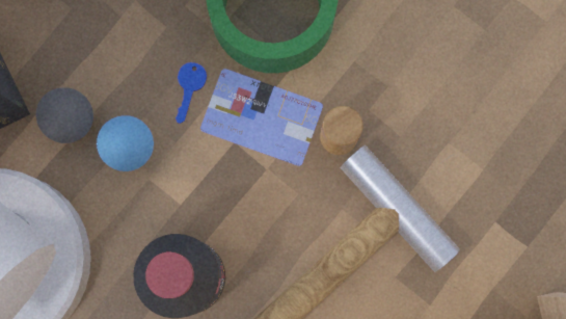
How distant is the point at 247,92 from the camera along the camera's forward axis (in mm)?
753

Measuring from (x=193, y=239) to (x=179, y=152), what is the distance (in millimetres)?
119

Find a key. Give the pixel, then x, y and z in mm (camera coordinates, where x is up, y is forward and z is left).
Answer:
(189, 85), at (59, 752, 74)

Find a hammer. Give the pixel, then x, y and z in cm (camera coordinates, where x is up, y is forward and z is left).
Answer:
[298,300], at (-10.7, 70.7, -1.2)

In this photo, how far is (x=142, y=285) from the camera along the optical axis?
63.4cm

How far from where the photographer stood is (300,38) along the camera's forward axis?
2.333ft

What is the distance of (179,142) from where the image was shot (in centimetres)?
74.9

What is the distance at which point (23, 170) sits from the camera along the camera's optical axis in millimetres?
746

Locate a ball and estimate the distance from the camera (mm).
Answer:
(125, 143), 706 mm

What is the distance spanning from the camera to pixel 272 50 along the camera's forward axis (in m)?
0.710

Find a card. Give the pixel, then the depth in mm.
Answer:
(262, 116), 751 mm

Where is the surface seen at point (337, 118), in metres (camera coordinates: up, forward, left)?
(0.030, 0.698, -0.040)

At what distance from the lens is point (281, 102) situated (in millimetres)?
752

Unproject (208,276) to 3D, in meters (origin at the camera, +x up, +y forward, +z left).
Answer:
(-0.080, 0.637, 0.051)

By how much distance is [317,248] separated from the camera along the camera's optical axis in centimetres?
73.8
